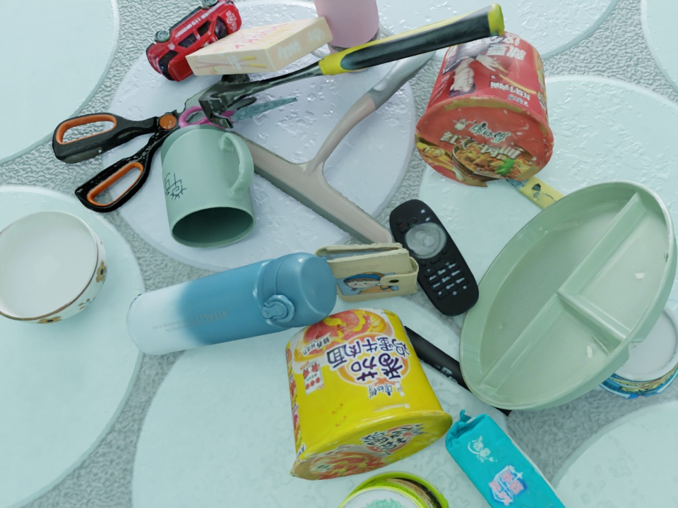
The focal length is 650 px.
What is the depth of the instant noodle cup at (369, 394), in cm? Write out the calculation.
Edges: (368, 308), (368, 471)
Actual span parallel to the image plane ≈ 14.3 cm
Span in pixels = 471 − 308 = 163 px
Distance = focal length × actual span ÷ span in pixels = 650 × 14.3 ÷ 163 = 57.0 cm
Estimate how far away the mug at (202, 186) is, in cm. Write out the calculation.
Edges: (207, 125), (207, 247)
Actual span parallel to the image plane ≈ 12.4 cm
Span in pixels = 247 − 125 = 122 px
Distance = focal length × actual span ÷ span in pixels = 650 × 12.4 ÷ 122 = 66.1 cm
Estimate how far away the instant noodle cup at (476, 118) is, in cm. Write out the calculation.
Edges: (484, 38), (484, 186)
Actual span parallel to the image plane ≈ 15.1 cm
Span in pixels = 186 − 38 = 148 px
Distance = focal length × actual span ÷ span in pixels = 650 × 15.1 ÷ 148 = 66.3 cm
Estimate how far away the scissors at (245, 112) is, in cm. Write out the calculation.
Edges: (181, 114), (295, 101)
Actual span parallel to the image plane ≈ 12.7 cm
Span in pixels = √((295 − 181)² + (114 − 101)²) = 115 px
Distance = focal length × actual span ÷ span in pixels = 650 × 12.7 ÷ 115 = 71.8 cm
